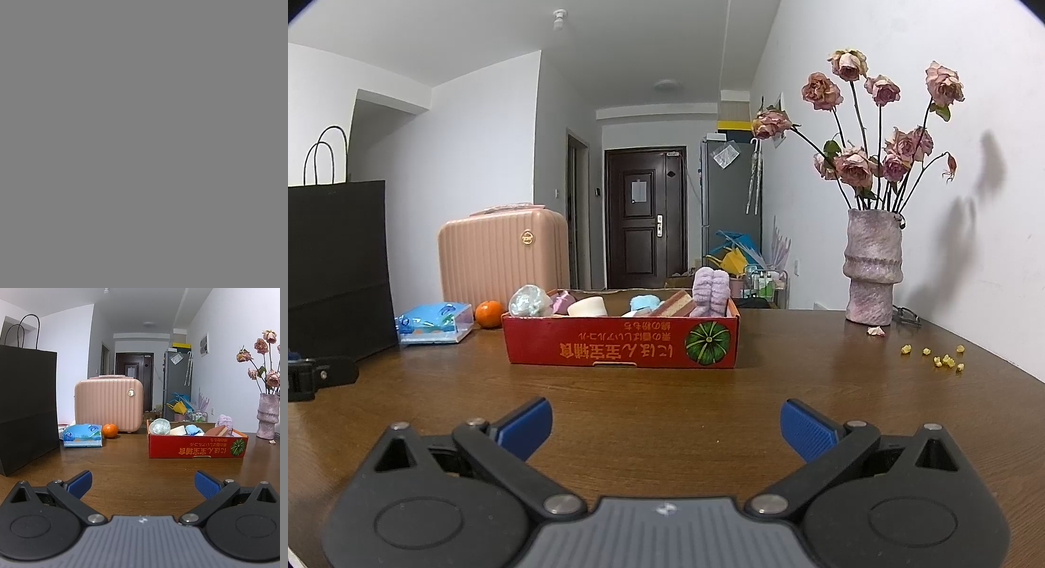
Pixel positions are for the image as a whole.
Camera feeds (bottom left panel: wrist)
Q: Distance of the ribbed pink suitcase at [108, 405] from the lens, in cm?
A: 66.6 cm
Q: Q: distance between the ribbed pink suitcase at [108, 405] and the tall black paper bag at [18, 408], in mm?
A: 386 mm
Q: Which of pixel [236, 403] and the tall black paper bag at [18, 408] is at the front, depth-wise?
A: the tall black paper bag at [18, 408]
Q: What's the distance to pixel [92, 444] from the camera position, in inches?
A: 20.3 in
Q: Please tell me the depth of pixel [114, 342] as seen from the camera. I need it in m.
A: 4.342 m
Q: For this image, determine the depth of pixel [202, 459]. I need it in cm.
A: 44.3 cm
